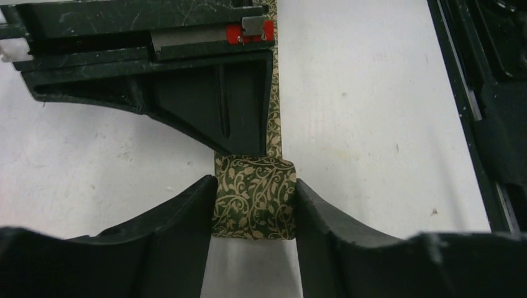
Question: From the camera, how far is the fabric at <253, 216>?
Answer: 137 millimeters or so.

Question: Sideways adjustment for the fabric at <253, 216>?
Answer: Best guess: 1 millimeter right.

